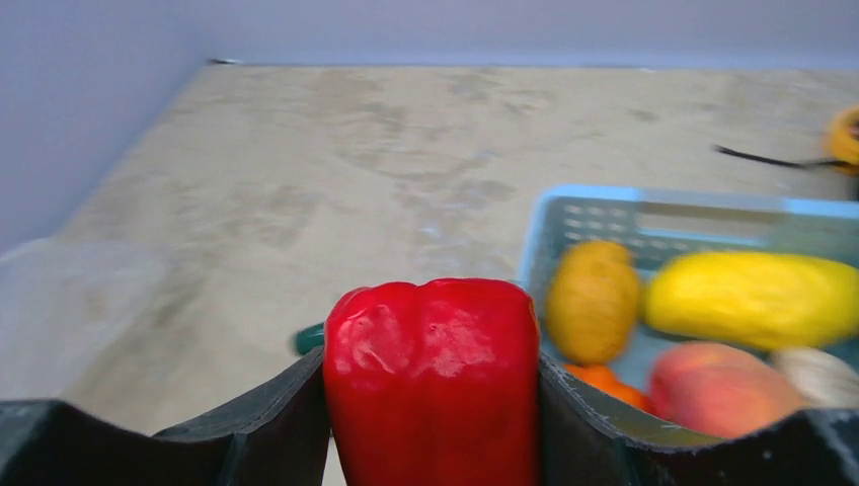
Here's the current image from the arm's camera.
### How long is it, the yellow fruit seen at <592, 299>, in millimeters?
84 mm

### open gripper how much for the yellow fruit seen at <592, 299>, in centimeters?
5.9 cm

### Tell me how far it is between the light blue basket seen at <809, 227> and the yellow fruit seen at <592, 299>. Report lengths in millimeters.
133 mm

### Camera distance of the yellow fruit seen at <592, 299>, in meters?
0.289 m

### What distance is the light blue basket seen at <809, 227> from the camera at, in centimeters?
26.0 cm

